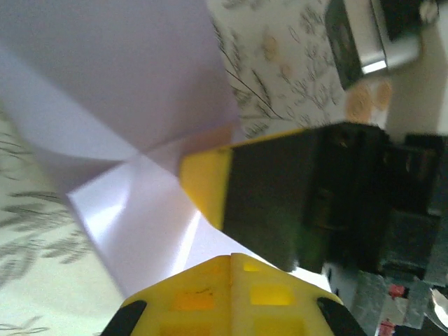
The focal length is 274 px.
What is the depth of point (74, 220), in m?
0.117
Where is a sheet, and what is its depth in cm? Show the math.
Pixel: (134, 98)
Edges: (37, 156), (233, 97)
Size in pixels = sqrt((233 - 37)^2 + (156 - 97)^2) = 205 px
Real size: about 9.7 cm
Distance = focal length * real size / size in pixels = 274 * 9.7 / 205 = 13.0 cm
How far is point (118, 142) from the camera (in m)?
0.122
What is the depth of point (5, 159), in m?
0.100
